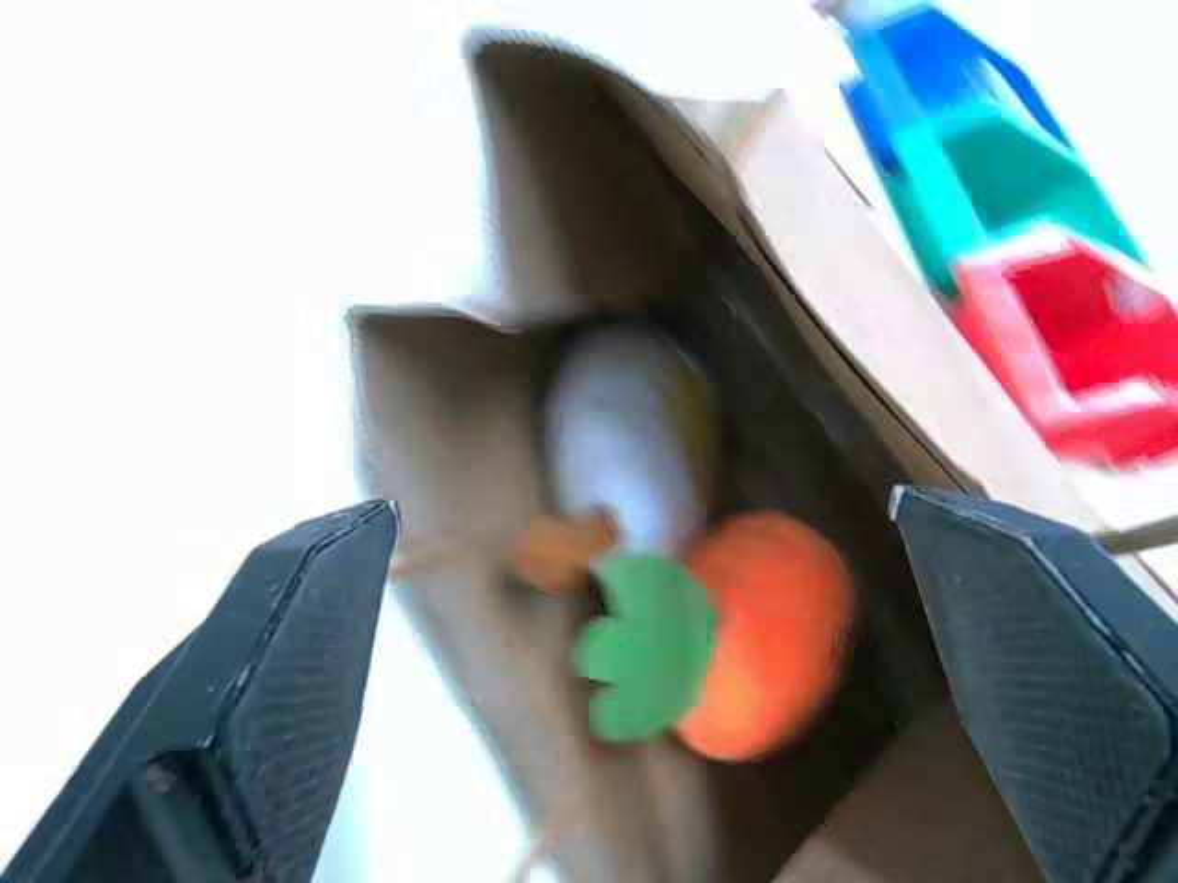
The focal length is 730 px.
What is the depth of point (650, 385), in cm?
21.5
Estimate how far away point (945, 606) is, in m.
0.09
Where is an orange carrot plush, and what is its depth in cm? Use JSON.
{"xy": [775, 578], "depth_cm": 18.3}
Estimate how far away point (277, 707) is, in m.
0.07
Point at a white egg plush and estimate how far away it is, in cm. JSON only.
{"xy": [632, 405], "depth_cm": 20.9}
